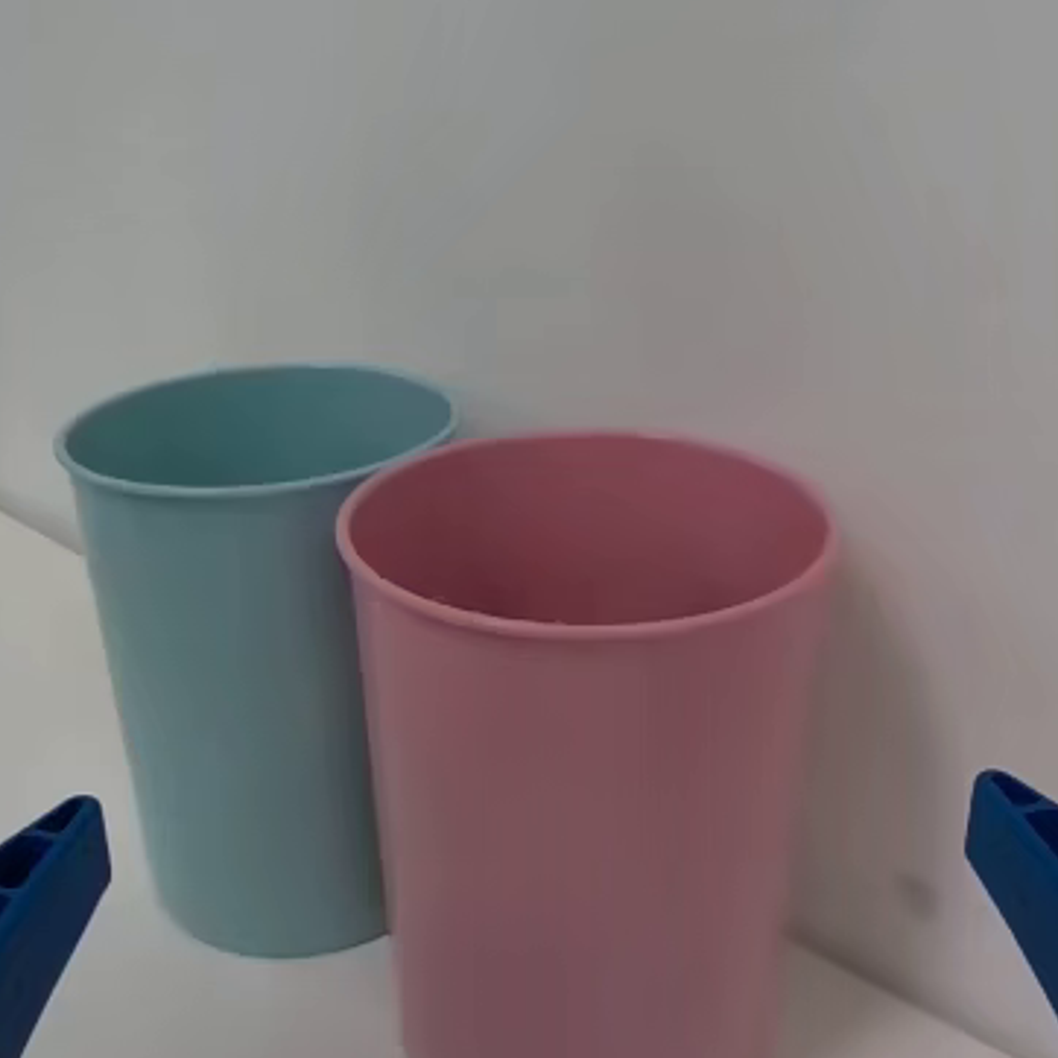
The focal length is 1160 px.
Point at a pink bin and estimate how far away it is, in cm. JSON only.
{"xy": [585, 723], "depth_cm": 32.1}
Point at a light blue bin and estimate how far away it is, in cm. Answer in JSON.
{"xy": [223, 606], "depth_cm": 42.1}
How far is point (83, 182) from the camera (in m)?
0.712
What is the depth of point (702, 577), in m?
0.446
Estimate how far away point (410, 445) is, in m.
0.527
